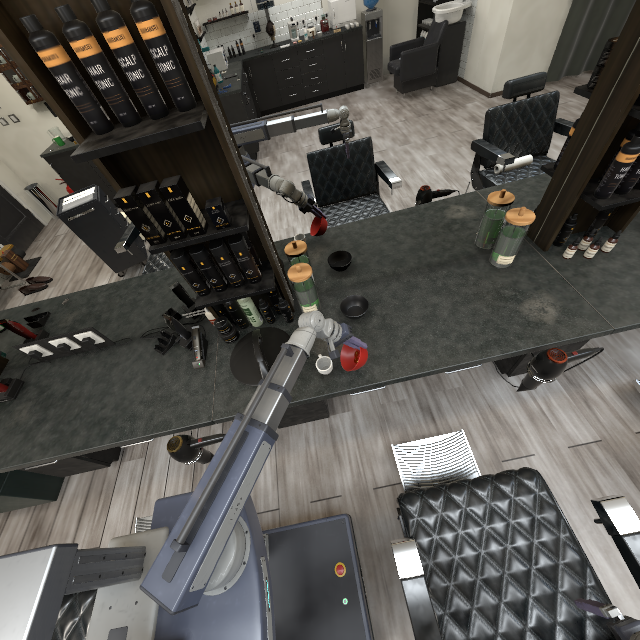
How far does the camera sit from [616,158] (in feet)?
3.000

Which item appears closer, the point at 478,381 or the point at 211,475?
the point at 211,475

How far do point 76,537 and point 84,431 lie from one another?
46.15 inches

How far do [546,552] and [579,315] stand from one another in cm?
81.3

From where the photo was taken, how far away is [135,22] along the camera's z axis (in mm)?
559

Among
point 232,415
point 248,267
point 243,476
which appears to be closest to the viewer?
point 243,476

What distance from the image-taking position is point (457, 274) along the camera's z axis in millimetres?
1261

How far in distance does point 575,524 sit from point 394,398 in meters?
1.002

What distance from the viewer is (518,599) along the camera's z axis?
2.893ft

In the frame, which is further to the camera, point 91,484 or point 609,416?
point 91,484

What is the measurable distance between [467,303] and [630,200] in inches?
23.80

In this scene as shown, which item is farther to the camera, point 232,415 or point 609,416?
point 609,416

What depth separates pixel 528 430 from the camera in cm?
162.6

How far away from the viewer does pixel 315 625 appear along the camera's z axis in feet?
3.705

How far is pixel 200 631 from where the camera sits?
1.854 ft

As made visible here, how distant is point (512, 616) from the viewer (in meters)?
0.869

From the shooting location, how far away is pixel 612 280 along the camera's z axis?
110.8cm

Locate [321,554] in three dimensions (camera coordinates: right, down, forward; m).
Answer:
(0.007, 1.033, 1.256)

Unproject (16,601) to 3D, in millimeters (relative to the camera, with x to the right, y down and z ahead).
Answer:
(-466, 433, 438)

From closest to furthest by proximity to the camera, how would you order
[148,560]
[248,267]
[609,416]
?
[148,560], [248,267], [609,416]

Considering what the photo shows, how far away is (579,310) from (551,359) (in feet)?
1.005

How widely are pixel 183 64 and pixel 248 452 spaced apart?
0.884 m

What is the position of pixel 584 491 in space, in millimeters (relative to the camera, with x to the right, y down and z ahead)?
(1323, 858, 1426)
